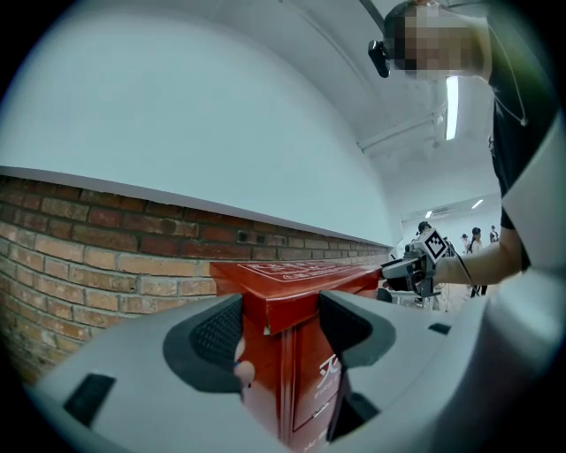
farther from lens, pixel (375, 184) or pixel (302, 203) ... pixel (375, 184)
pixel (266, 203) distance from pixel (302, 203) ... 17.4 cm
pixel (266, 203) range from camera ... 40.2 cm
pixel (233, 123) to pixel (366, 194) straight line ... 139.0 cm
estimated depth of pixel (233, 123) ... 35.8 cm
